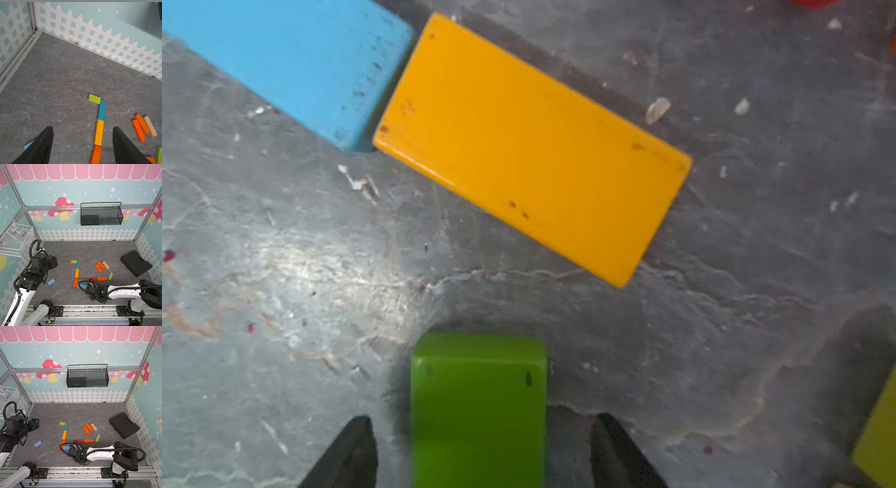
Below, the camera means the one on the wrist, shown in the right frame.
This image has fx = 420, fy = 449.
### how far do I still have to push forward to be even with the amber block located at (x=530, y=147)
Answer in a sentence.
To be level with the amber block located at (x=530, y=147), the gripper must still advance 2.1 cm.

